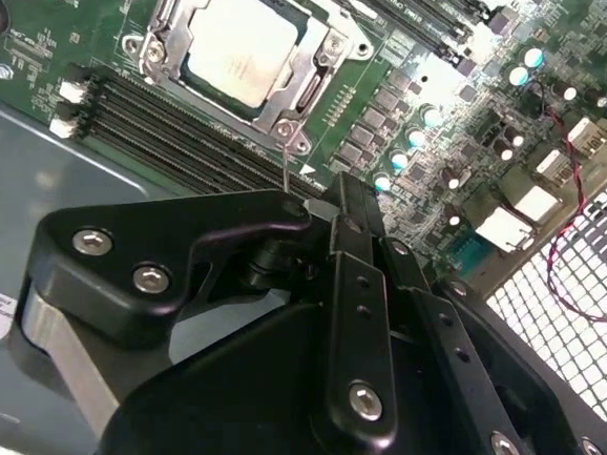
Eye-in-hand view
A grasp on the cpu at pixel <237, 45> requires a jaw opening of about four centimetres.
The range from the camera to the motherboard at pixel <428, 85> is twenty centimetres.
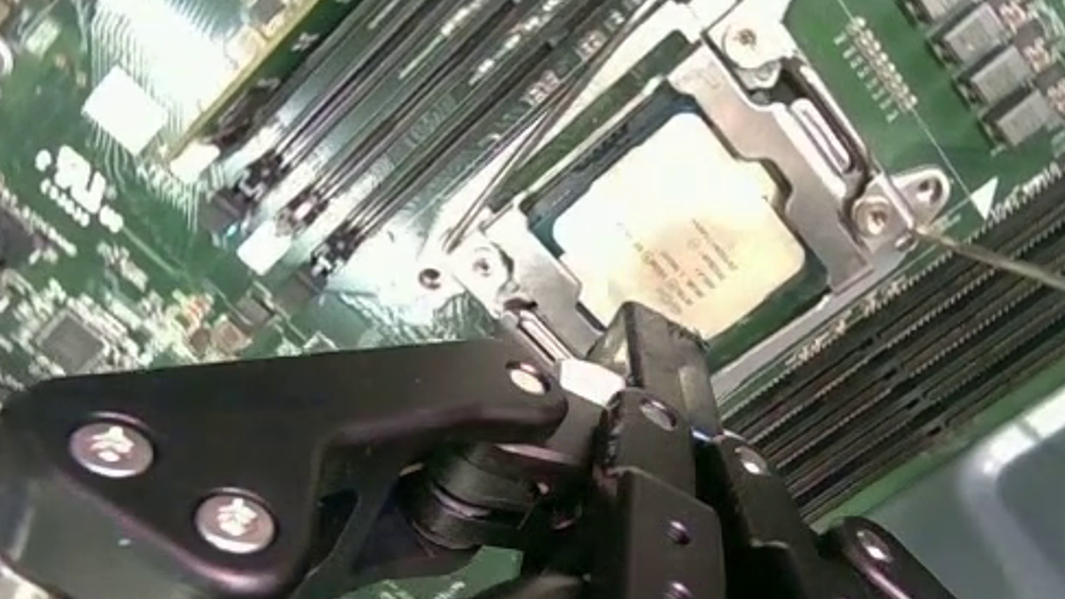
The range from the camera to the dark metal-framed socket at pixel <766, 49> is seventeen centimetres.
